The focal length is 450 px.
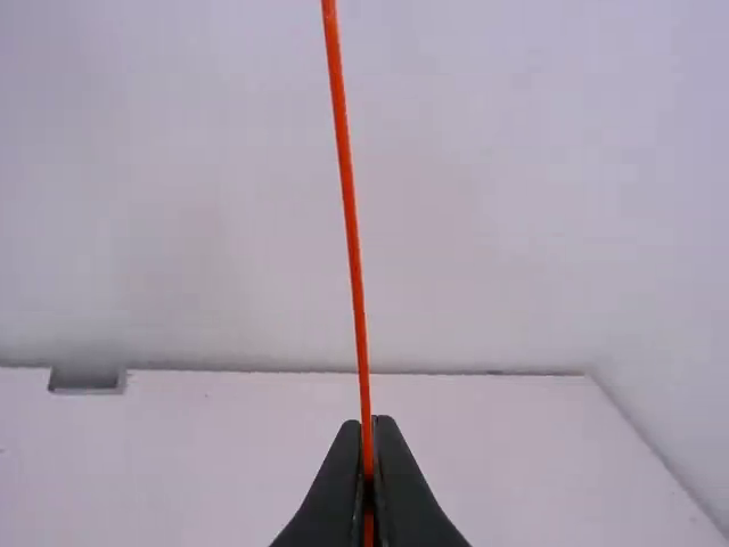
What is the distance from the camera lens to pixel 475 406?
2.089 feet

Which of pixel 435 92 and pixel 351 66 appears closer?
pixel 351 66

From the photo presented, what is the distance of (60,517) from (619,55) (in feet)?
2.115

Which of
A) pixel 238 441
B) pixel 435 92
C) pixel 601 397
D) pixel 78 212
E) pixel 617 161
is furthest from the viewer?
pixel 601 397

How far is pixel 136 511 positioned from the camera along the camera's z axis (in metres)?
0.365

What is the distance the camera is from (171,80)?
331 millimetres

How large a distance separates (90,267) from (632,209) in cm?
64.1

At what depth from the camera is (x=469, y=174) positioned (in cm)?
47.6

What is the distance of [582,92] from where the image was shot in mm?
457

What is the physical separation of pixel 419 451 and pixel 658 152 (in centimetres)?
46.7

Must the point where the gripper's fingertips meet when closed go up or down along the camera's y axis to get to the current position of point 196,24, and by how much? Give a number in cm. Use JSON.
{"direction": "up", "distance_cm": 21.6}

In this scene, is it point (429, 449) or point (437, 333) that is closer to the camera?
point (429, 449)

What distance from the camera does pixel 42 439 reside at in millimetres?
380

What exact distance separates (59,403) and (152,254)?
0.162 meters

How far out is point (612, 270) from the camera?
667 millimetres

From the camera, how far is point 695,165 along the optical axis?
0.580 meters

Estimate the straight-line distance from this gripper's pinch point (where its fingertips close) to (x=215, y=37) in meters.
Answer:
0.332

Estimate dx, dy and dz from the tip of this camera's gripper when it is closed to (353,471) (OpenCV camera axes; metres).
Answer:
(-0.003, -0.005, -0.026)

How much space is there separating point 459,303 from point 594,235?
205 millimetres

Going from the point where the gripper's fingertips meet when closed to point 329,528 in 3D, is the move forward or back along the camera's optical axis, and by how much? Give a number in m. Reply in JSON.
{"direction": "back", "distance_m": 0.039}

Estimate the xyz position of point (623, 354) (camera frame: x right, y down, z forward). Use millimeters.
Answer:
(460, 136, 792)

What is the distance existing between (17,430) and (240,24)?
1.249 ft

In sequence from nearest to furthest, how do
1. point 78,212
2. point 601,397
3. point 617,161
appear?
point 78,212 < point 617,161 < point 601,397

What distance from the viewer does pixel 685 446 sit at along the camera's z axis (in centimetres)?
69.2

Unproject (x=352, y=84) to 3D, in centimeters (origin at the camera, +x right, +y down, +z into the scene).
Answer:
(-1.1, -16.5, 37.9)

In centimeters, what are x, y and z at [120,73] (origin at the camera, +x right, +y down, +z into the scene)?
(-17.6, -14.7, 31.7)
